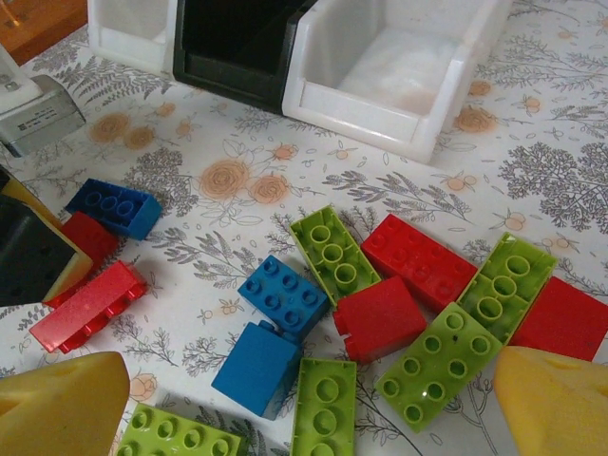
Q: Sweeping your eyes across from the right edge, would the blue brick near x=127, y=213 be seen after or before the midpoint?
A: After
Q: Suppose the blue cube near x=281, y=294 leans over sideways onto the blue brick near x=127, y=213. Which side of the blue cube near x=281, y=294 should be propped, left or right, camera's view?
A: Left
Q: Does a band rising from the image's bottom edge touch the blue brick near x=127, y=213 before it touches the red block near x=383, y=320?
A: No
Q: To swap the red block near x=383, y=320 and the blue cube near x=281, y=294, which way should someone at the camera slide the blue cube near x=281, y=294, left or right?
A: Right
